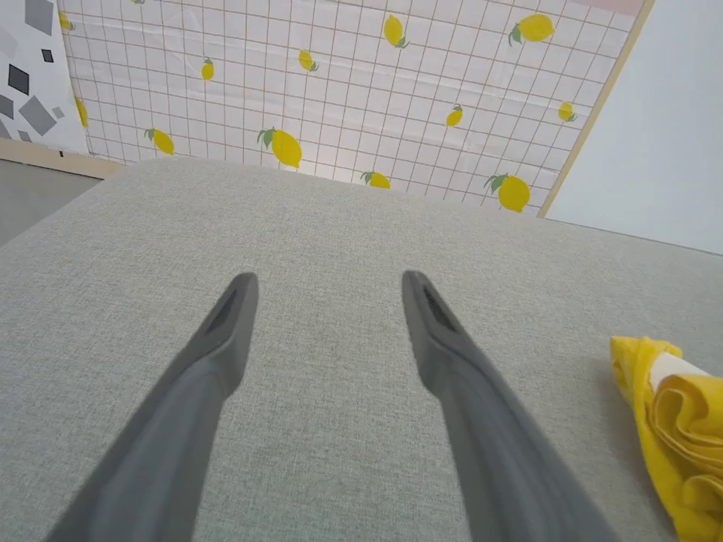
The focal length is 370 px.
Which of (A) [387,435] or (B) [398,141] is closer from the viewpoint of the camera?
(A) [387,435]

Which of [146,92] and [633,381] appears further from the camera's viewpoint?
[146,92]

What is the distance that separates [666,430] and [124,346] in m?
0.303

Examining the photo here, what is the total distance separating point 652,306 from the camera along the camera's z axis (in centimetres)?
34.2

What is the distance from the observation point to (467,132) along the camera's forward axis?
2.896 feet

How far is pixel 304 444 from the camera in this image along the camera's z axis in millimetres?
190

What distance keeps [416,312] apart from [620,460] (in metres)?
0.198

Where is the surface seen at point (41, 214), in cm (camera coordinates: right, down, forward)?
(-80.1, -14.0, 81.3)

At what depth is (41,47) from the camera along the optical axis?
2.495 feet

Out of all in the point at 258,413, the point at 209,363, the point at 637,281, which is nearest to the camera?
the point at 209,363

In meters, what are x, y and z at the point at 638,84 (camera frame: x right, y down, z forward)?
(0.692, -0.469, 0.967)

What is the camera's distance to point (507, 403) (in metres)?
0.071

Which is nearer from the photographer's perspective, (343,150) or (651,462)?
(651,462)

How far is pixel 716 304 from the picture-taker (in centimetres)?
37.2

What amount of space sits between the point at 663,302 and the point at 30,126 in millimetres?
1371

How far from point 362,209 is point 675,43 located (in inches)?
40.46

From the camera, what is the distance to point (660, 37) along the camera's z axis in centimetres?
90.4

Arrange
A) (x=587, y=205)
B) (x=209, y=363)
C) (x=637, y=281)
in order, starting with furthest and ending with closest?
(x=587, y=205), (x=637, y=281), (x=209, y=363)

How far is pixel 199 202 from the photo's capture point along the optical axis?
356 millimetres

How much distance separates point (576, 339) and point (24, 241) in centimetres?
43.9

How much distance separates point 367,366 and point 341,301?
0.189ft

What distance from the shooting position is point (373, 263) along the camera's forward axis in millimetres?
316

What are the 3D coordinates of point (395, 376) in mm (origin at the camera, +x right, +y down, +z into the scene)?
(20, 64, 232)
